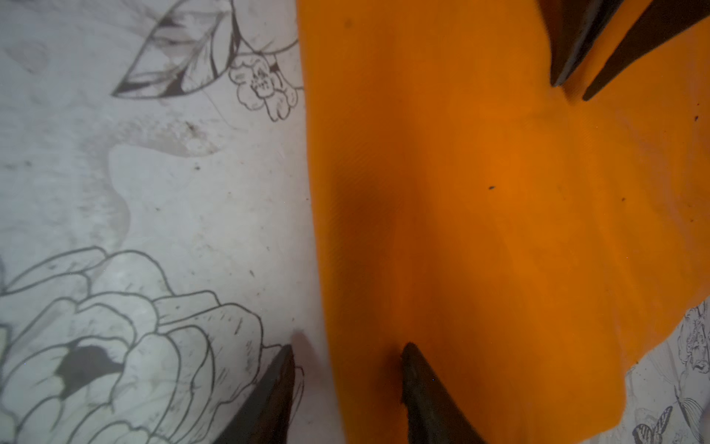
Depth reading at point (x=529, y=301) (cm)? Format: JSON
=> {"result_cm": 13.7}
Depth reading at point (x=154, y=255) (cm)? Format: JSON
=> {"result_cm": 8.3}
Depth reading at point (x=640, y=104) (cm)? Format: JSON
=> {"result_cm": 17.4}
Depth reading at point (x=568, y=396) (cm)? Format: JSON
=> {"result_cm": 14.6}
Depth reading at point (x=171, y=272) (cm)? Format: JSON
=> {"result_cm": 8.5}
